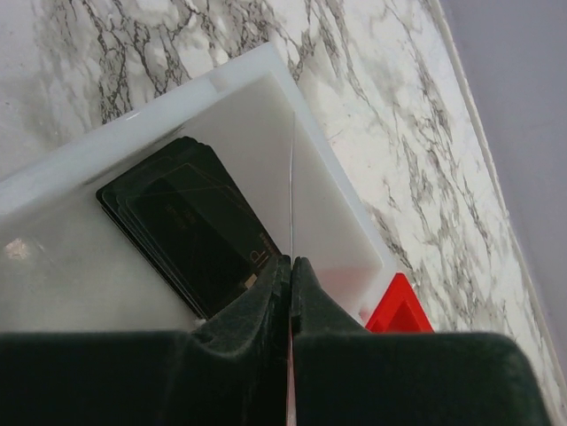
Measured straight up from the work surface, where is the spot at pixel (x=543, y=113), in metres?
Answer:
about 0.07 m
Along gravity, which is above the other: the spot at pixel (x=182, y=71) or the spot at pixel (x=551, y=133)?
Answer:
the spot at pixel (x=551, y=133)
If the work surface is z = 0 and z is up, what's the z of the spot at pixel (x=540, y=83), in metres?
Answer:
about 0.07 m
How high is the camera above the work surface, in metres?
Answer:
about 0.19 m
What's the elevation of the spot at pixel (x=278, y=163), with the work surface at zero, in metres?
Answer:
about 0.06 m
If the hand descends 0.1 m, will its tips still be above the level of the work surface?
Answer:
no
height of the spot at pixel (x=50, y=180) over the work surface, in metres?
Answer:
about 0.08 m
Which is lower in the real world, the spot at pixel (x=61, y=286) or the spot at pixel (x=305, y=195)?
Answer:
the spot at pixel (x=61, y=286)
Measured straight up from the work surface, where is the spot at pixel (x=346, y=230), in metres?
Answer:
about 0.07 m
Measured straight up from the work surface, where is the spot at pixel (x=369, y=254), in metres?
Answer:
about 0.08 m
